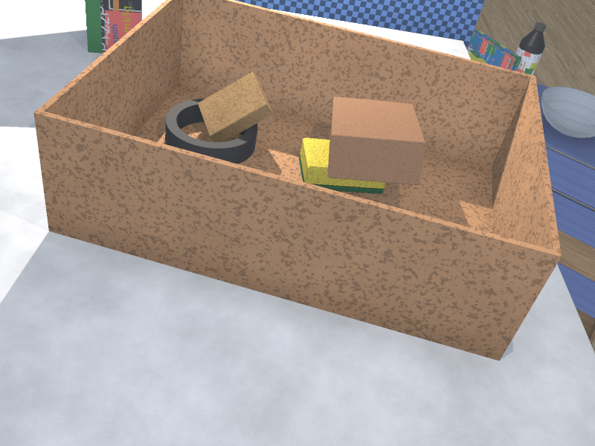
Query: Please determine how far apart the box at pixel (235, 108) and the surface at (164, 106) are. I need it in centimetres. Format: JSON
Result: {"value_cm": 10.8}
Query: Which of the surface at (477, 277) and the surface at (56, 87) is at the greater distance from the camera? Format: JSON
Result: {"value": "surface at (56, 87)"}
Query: Pick the farther one: the surface at (33, 163) or the surface at (164, 106). Format: JSON
Result: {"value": "surface at (164, 106)"}
Query: The surface at (230, 331) is how far from the camera (centimetres)? Format: JSON
Result: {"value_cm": 49.9}
Query: Which one is more distant from the lens: the box at pixel (235, 108) or the surface at (311, 334)? Format: JSON
Result: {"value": "box at pixel (235, 108)"}
Query: the depth at the surface at (328, 317) (centimetres)? Format: JSON
Result: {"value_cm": 52.6}
